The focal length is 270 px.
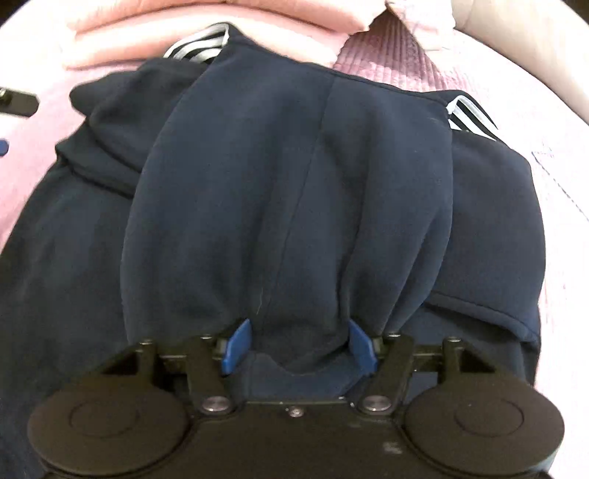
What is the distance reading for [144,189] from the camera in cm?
13.0

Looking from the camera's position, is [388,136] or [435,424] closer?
[435,424]

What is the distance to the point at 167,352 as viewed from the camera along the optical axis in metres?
0.082

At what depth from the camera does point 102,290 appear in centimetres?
17.5

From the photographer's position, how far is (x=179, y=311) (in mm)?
134

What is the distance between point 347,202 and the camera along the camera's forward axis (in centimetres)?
15.7

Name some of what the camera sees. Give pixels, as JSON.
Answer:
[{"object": "garment", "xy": [287, 192]}]

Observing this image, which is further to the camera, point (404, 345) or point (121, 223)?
point (121, 223)

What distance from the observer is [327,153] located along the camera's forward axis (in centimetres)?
16.6

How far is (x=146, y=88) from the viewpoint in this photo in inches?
8.01

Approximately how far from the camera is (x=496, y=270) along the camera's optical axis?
159 millimetres

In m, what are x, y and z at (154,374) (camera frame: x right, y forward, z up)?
(-0.044, 0.068, -0.036)

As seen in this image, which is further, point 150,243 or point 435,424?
point 150,243

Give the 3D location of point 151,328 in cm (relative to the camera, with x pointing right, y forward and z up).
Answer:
(-8.0, 12.9, -3.9)

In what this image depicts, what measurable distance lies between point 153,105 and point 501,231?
324 millimetres

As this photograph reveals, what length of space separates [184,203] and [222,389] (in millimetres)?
111

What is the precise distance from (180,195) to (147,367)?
3.99 inches

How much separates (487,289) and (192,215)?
0.638ft
